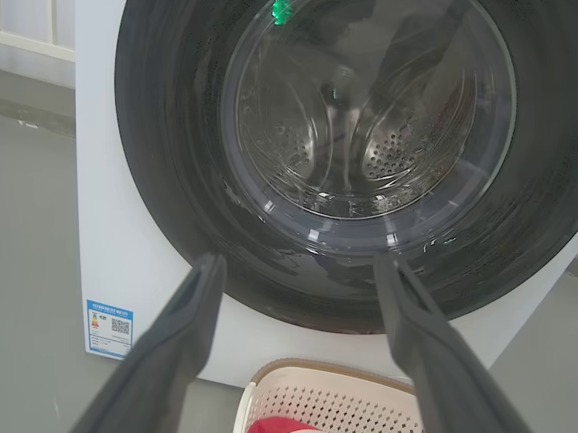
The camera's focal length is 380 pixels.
Let me know the depth of the spot at pixel column 333, row 319. In mm, please. Reply in plain English.
Answer: Depth: 476 mm.
Let me know the depth of the drum seen at column 345, row 133. In mm, please. Reply in plain English.
Answer: Depth: 442 mm.
Let me know the depth of the spot at pixel column 32, row 342. In mm, please. Reply in plain English.
Answer: Depth: 630 mm.
Let me know the depth of the spot at pixel column 210, row 108. In mm, please. Reply in plain English.
Answer: Depth: 408 mm.
Let me know the depth of the spot at pixel column 483, row 5. In mm, please. Reply in plain English.
Answer: Depth: 330 mm.
Let me know the depth of the basket seen at column 337, row 404. In mm, please. Reply in plain English.
Answer: Depth: 570 mm.
